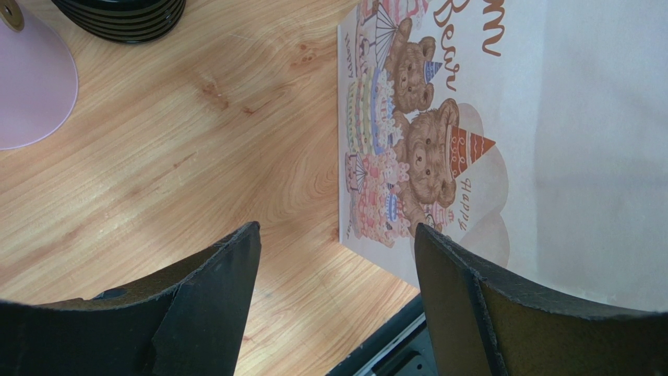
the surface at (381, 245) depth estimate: 0.245 m.
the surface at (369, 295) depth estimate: 0.355 m.
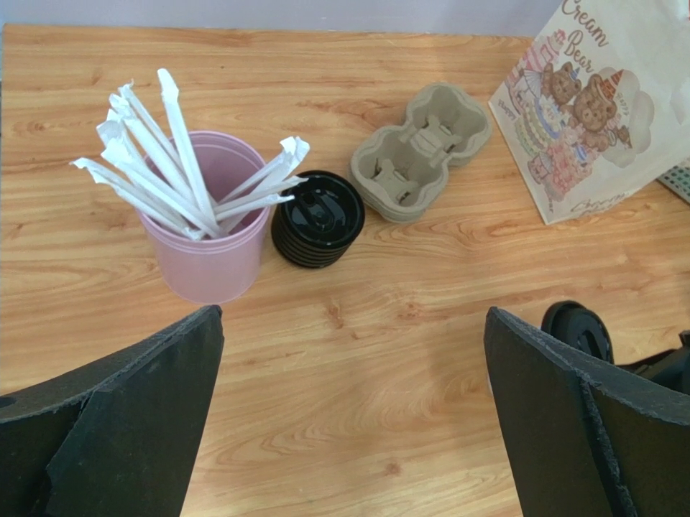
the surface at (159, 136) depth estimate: 0.362 m.
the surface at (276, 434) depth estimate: 0.461 m.
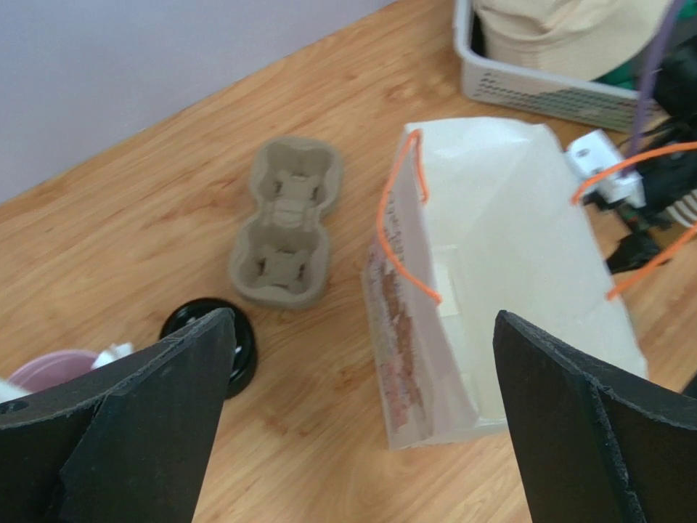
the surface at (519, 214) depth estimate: 0.415 m.
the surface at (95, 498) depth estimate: 0.074 m.
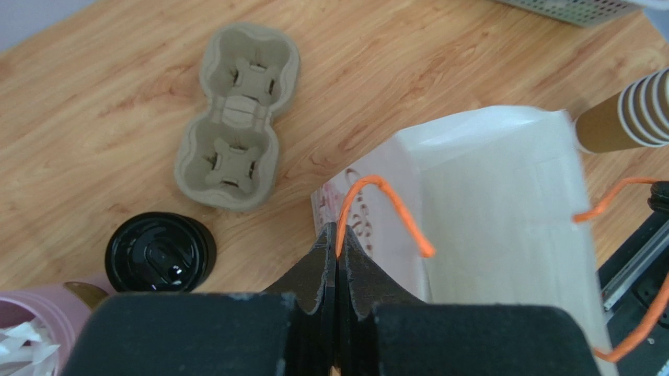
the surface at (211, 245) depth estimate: 0.378 m.
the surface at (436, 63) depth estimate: 0.489 m.
